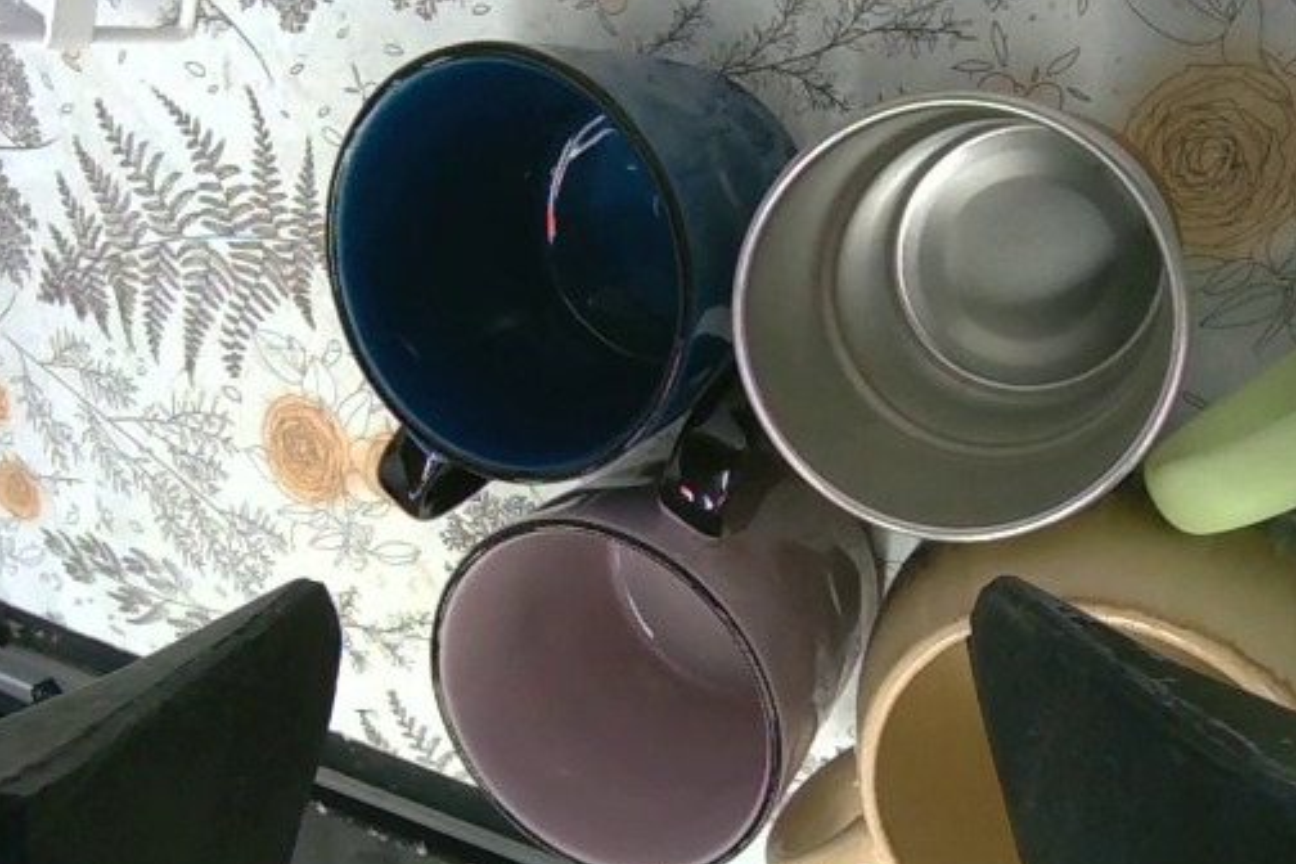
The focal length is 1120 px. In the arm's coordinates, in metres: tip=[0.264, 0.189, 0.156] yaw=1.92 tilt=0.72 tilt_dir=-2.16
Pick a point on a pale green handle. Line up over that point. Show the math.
Pale green handle: pixel (1279, 443)
Where the gripper would land: (849, 439)
Offset right in the picture ~ 0.073 m
Offset up in the picture ~ 0.014 m
Picture right, in the arm's axes = (cos(yaw), sin(yaw)) = (cos(1.92), sin(1.92)) = (-0.342, 0.940)
Picture up, in the arm's axes = (-sin(yaw), cos(yaw)) = (-0.940, -0.342)
Move = offset right * picture right + offset up * picture up = 0.073 * (-0.342, 0.940) + 0.014 * (-0.940, -0.342) = (-0.038, 0.064) m
Target = tip + move = (0.264, 0.189) + (-0.038, 0.064) = (0.226, 0.253) m
Distance to move = sqrt((-0.038)**2 + 0.064**2) = 0.074 m
Lined up to begin with (within 0.02 m)? 0.074 >= 0.02, so no
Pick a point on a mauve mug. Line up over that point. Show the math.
Mauve mug: pixel (644, 644)
Where the gripper would land: (849, 439)
Offset right in the picture ~ -0.073 m
Offset up in the picture ~ -0.083 m
Picture right, in the arm's axes = (cos(yaw), sin(yaw)) = (cos(1.92), sin(1.92)) = (-0.342, 0.940)
Picture up, in the arm's axes = (-sin(yaw), cos(yaw)) = (-0.940, -0.342)
Move = offset right * picture right + offset up * picture up = -0.073 * (-0.342, 0.940) + (-0.083) * (-0.940, -0.342) = (0.103, -0.040) m
Target = tip + move = (0.264, 0.189) + (0.103, -0.040) = (0.367, 0.149) m
Distance to move = sqrt(0.103**2 + (-0.040)**2) = 0.110 m
Lined up to begin with (within 0.02 m)? 0.110 >= 0.02, so no
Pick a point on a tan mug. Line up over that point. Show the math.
Tan mug: pixel (893, 829)
Where the gripper would land: (849, 439)
Offset right in the picture ~ 0.018 m
Offset up in the picture ~ -0.075 m
Picture right, in the arm's axes = (cos(yaw), sin(yaw)) = (cos(1.92), sin(1.92)) = (-0.342, 0.940)
Picture up, in the arm's axes = (-sin(yaw), cos(yaw)) = (-0.940, -0.342)
Move = offset right * picture right + offset up * picture up = 0.018 * (-0.342, 0.940) + (-0.075) * (-0.940, -0.342) = (0.064, 0.043) m
Target = tip + move = (0.264, 0.189) + (0.064, 0.043) = (0.328, 0.232) m
Distance to move = sqrt(0.064**2 + 0.043**2) = 0.077 m
Lined up to begin with (within 0.02 m)? 0.077 >= 0.02, so no
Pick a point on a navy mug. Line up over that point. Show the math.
Navy mug: pixel (554, 173)
Where the gripper would land: (849, 439)
Offset right in the picture ~ -0.101 m
Offset up in the picture ~ 0.046 m
Picture right, in the arm's axes = (cos(yaw), sin(yaw)) = (cos(1.92), sin(1.92)) = (-0.342, 0.940)
Picture up, in the arm's axes = (-sin(yaw), cos(yaw)) = (-0.940, -0.342)
Move = offset right * picture right + offset up * picture up = -0.101 * (-0.342, 0.940) + 0.046 * (-0.940, -0.342) = (-0.009, -0.111) m
Target = tip + move = (0.264, 0.189) + (-0.009, -0.111) = (0.255, 0.078) m
Distance to move = sqrt((-0.009)**2 + (-0.111)**2) = 0.111 m
Lined up to begin with (within 0.02 m)? 0.111 >= 0.02, so no
